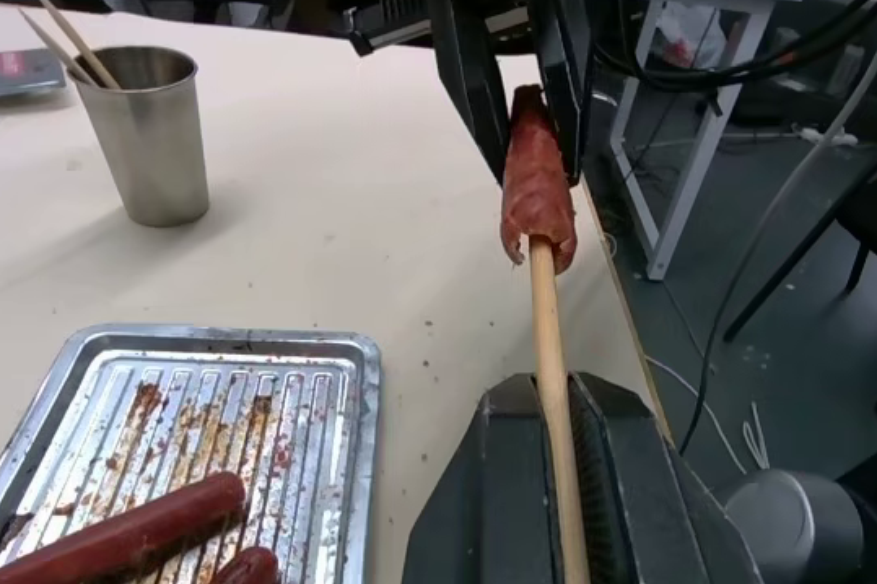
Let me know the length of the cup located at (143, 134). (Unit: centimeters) 9.9
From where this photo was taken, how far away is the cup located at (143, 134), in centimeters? 34.4
